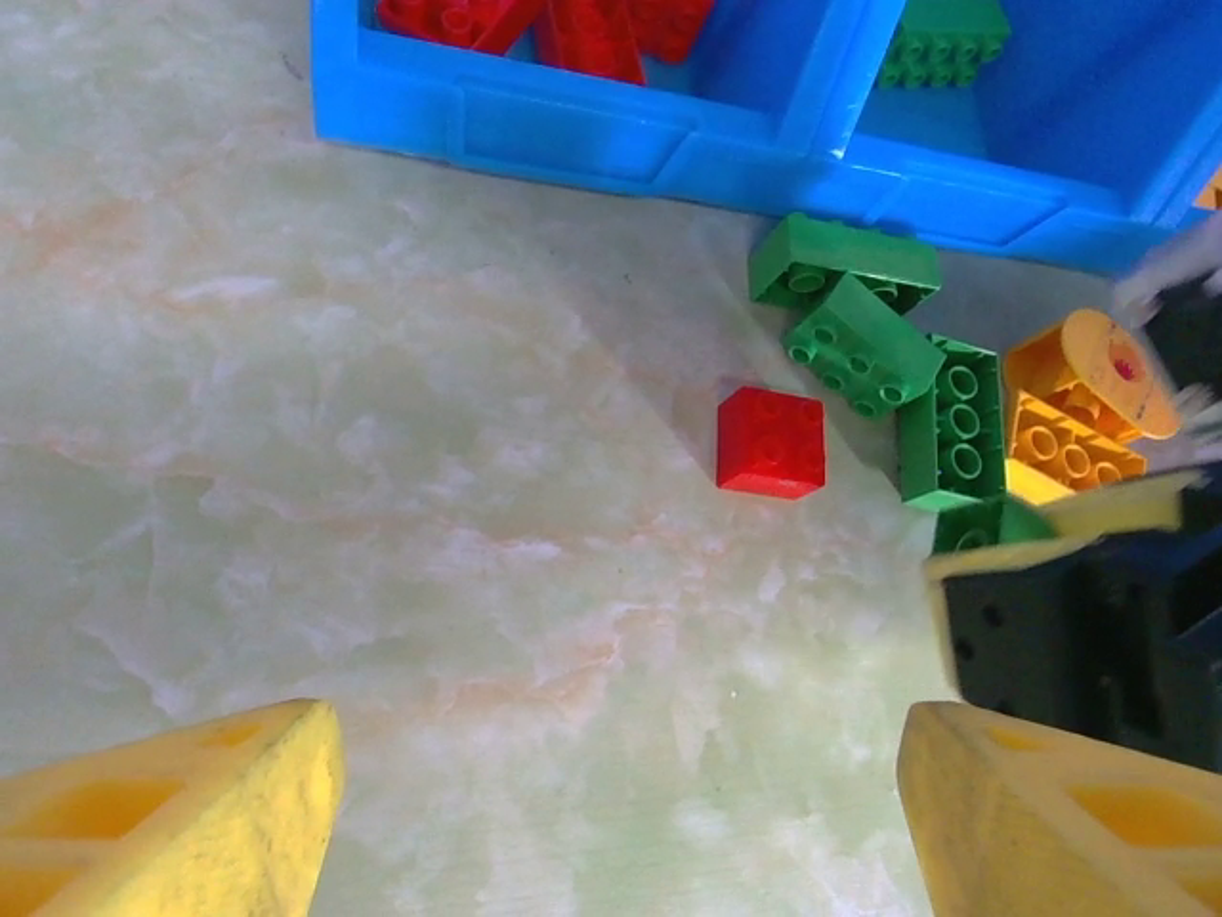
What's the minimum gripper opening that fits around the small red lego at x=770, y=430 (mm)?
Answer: 35 millimeters
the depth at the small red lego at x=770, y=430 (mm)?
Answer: 249 millimeters
